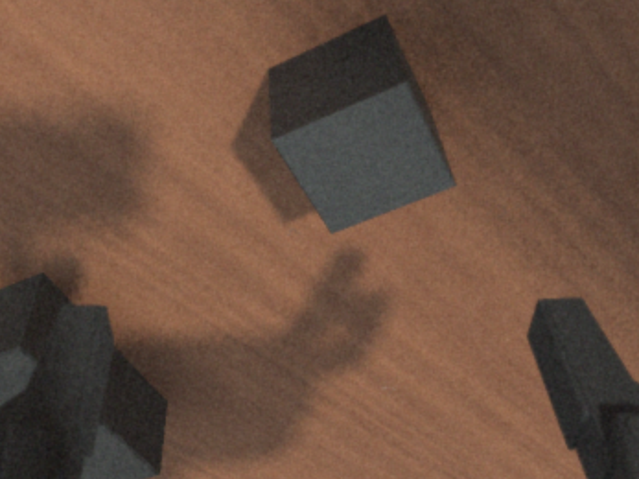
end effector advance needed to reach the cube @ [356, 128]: 4.6 centimeters
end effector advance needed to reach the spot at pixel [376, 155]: 4.6 centimeters
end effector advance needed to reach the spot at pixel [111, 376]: 6.6 centimeters
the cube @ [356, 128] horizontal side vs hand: right
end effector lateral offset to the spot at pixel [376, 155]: right by 1.5 centimeters
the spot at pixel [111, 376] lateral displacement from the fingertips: left by 6.1 centimeters
